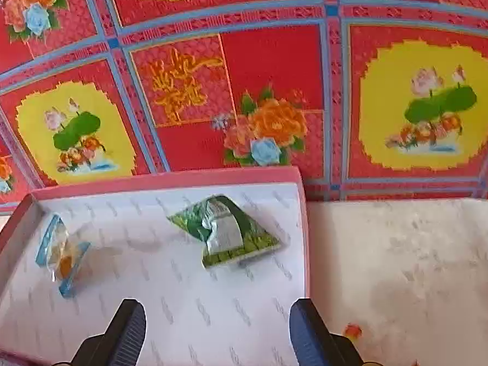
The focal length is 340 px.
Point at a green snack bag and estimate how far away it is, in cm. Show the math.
Position in the image: (229, 233)
Opposite edges: (201, 200), (245, 258)
Size in pixels = sqrt((245 - 201)^2 + (258 - 200)^2) = 73 px
Real size: about 5.2 cm
Depth = focal length * real size / size in pixels = 340 * 5.2 / 73 = 24.2 cm
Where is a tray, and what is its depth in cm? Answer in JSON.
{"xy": [217, 332], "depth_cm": 21.0}
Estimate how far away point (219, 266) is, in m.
0.245
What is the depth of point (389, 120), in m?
0.216
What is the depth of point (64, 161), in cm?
29.4
